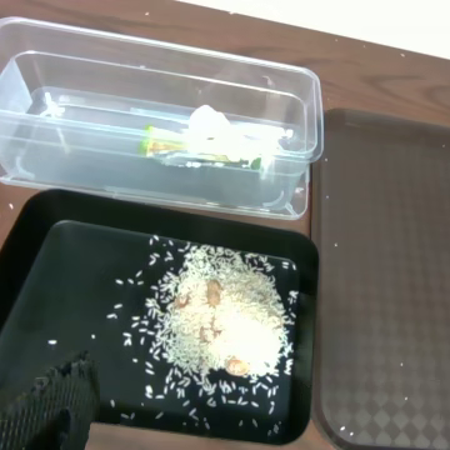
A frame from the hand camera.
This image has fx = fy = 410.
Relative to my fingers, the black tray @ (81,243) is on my left.
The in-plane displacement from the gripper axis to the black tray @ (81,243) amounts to 19.3 cm left and 11.4 cm down.
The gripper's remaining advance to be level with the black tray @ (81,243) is 27.0 cm.
